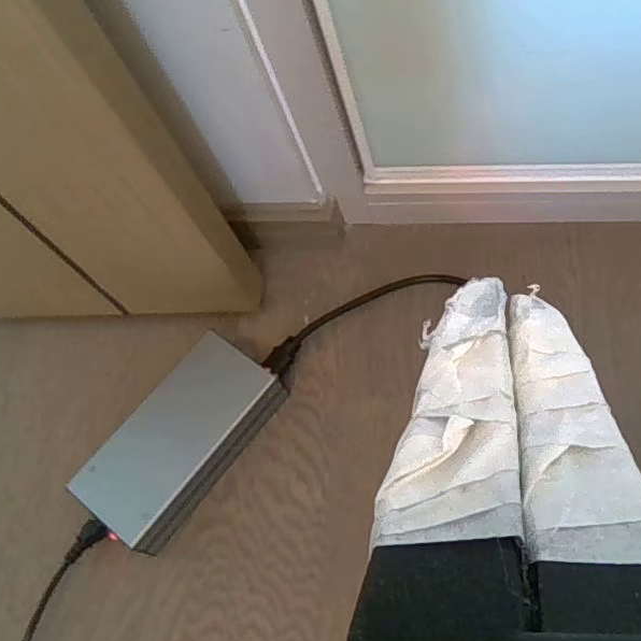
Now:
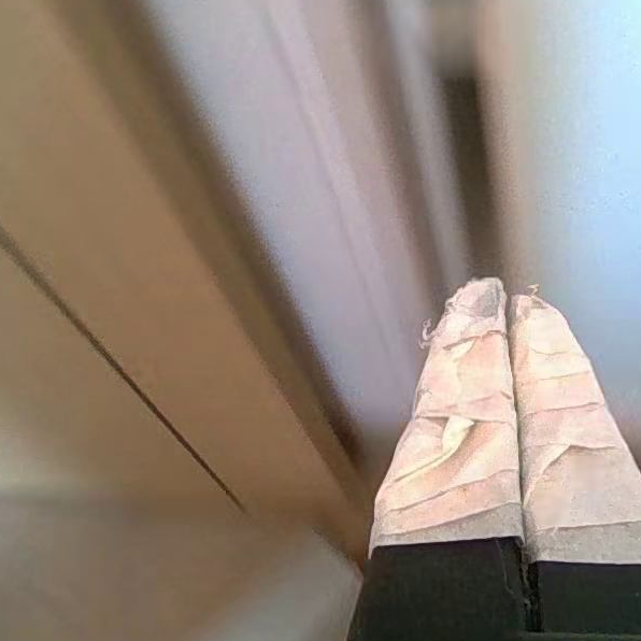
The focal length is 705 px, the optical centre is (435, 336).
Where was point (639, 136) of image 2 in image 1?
out of view
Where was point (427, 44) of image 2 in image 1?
out of view
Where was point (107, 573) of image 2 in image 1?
out of view
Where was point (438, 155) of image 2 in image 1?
out of view
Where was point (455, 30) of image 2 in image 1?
out of view
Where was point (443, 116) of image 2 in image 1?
out of view
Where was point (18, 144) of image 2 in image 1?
out of view
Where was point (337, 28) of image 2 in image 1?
out of view
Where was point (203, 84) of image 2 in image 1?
out of view
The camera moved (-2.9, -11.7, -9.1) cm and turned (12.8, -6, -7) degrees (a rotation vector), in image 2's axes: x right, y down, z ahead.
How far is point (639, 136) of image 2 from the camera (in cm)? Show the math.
Same point in image 1: out of view, so can't triangulate
Depth ≈ 54.3 cm
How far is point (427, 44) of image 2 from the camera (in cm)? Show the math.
Same point in image 1: out of view, so can't triangulate
Depth ≈ 50.6 cm
